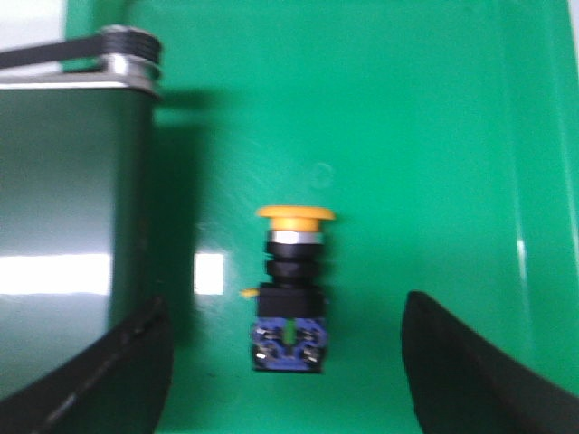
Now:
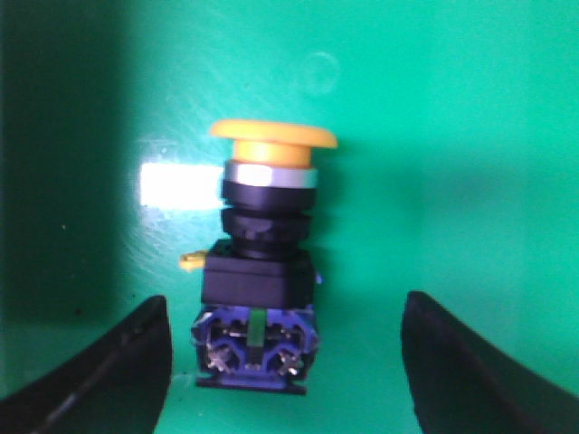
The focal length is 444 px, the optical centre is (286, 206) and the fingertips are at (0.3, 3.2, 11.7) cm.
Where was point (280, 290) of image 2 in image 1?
[304, 306]
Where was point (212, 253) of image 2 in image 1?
[259, 287]
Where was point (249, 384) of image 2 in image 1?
[286, 368]
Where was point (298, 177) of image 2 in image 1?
[313, 237]
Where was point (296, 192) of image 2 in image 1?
[312, 246]
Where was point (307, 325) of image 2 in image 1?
[321, 328]
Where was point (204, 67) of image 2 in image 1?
[249, 175]
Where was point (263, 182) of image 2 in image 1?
[292, 241]
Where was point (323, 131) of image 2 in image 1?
[326, 209]
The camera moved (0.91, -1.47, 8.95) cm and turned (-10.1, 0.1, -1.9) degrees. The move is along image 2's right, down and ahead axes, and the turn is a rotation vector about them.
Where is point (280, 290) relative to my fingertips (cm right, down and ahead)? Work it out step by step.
Match in image 1: (304, 306)
Lens distortion: small
With the camera's turn undone = (304, 306) rotated by (10.1, -0.1, 1.9) degrees = (301, 227)
Shift in y = 227 − 290 = -63 px
Pixels from centre = 227 − 206 = 21 px
Depth = (focal length × move down − pixels from centre × move ahead) / shift = (444 × (-1.47) − 21 × 8.95) / (-63) = (-652.68 − 187.95) / (-63) = -840.63 / (-63) = 13.3 cm
Right of the camera = (x − centre x) × depth / focal length = (280 − 286) × 13.3 / 444 = -0.2 cm
Down from the camera = (y − centre y) × depth / focal length = (290 − 206) × 13.3 / 444 = 2.5 cm
Offset = (right, down, depth) − fingertips = (-0.2, 2.5, 13.3) − (0.3, 3.2, 11.7) = (-0.5, -0.7, 1.6) cm
If I closed now, would that point be between the fingertips? no
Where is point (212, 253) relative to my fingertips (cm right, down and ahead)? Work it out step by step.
Match in image 1: (259, 287)
Lens distortion: small
With the camera's turn undone = (259, 287) rotated by (10.1, -0.1, 1.9) degrees = (257, 207)
Shift in y = 207 − 253 = -46 px
Pixels from centre = 207 − 206 = 1 px
Depth = (focal length × move down − pixels from centre × move ahead) / shift = (444 × (-1.47) − 1 × 8.95) / (-46) = (-652.68 − 8.95) / (-46) = -661.63 / (-46) = 14.4 cm
Right of the camera = (x − centre x) × depth / focal length = (212 − 286) × 14.4 / 444 = -2.4 cm
Down from the camera = (y − centre y) × depth / focal length = (253 − 206) × 14.4 / 444 = 1.5 cm
Offset = (right, down, depth) − fingertips = (-2.4, 1.5, 14.4) − (0.3, 3.2, 11.7) = (-2.7, -1.7, 2.7) cm
If I closed now, would that point be between the fingertips? no
